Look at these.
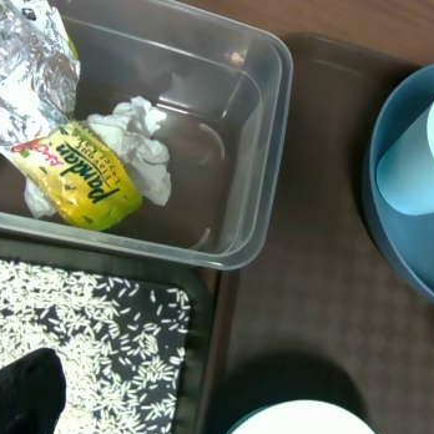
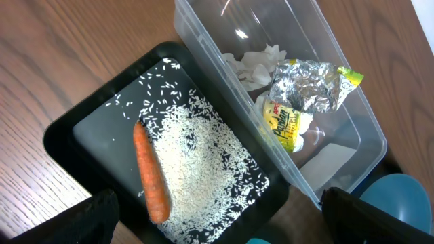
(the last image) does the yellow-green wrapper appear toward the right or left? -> Right.
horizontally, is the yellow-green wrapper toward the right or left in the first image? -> Left.
